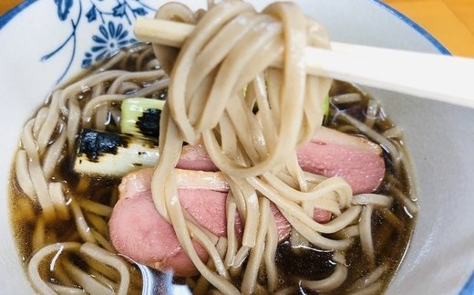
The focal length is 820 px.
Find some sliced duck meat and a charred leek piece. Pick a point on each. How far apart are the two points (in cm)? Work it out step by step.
Sliced duck meat: at (159, 234), depth ≈ 29.8 cm
Charred leek piece: at (112, 153), depth ≈ 31.4 cm
Gap in the image plane ≈ 3.5 cm
Depth gap = 31.4 - 29.8 = 1.6 cm
Total distance = sqrt(gap in the image plane^2 + depth gap^2) = sqrt(3.5^2 + 1.6^2) = 3.8 cm
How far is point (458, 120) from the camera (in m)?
0.30
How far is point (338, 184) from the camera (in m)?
0.30
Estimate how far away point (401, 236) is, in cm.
31.1
